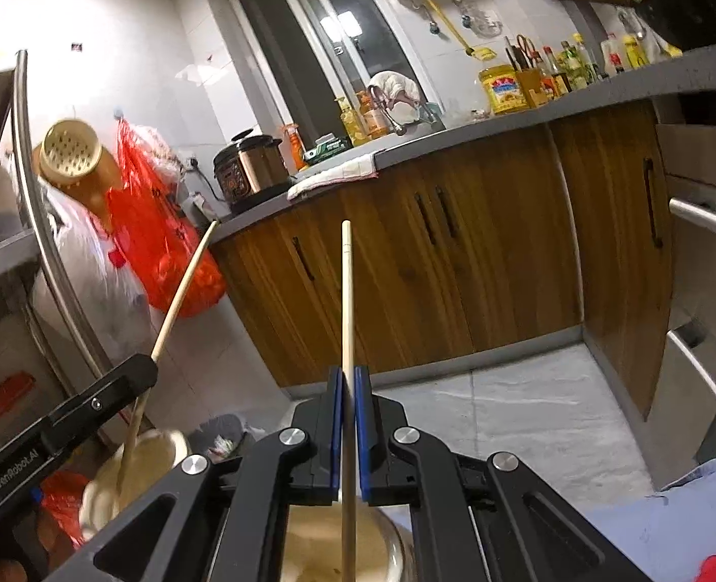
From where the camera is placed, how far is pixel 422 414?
0.961 m

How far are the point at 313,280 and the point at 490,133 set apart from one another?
2.321ft

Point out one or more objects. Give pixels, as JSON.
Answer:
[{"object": "metal rack post", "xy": [39, 231]}, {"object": "round wooden chopstick", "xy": [347, 297]}, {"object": "blue cloth", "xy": [665, 531]}]

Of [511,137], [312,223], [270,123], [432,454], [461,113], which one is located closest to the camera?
[432,454]

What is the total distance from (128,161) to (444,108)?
1.222 metres

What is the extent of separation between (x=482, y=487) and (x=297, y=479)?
46 mm

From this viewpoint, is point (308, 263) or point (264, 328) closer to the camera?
point (308, 263)

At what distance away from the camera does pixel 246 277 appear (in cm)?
107.2

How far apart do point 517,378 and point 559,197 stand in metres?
0.596

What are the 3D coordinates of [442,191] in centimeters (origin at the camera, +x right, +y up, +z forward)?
(23.6, 27.8, 82.3)

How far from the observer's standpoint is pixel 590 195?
0.576 metres

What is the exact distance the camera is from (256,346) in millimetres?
1199

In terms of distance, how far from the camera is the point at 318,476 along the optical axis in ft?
0.212

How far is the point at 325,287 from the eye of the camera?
1020 mm

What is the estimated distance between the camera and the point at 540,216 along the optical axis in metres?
0.781

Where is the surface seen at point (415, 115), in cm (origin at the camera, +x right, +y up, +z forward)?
(23.4, 70.1, 110.0)

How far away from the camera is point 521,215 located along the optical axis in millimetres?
794

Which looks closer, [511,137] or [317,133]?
[511,137]
